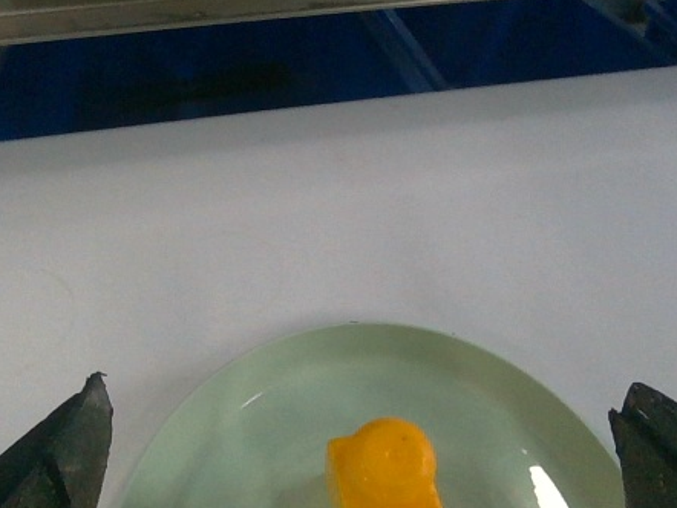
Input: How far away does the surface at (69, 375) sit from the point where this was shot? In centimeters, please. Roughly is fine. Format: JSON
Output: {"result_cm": 25}
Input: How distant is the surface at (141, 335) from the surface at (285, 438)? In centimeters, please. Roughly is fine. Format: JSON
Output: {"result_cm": 8}
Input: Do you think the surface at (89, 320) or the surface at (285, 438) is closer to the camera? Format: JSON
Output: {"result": "surface at (285, 438)"}
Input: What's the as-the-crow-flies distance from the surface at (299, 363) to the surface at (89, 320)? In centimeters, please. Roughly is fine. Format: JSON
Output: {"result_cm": 10}
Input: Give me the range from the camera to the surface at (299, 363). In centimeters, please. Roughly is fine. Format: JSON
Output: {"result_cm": 25}
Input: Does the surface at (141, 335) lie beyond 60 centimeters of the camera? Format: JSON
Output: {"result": false}
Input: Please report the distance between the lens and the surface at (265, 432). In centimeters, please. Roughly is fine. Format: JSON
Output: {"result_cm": 23}
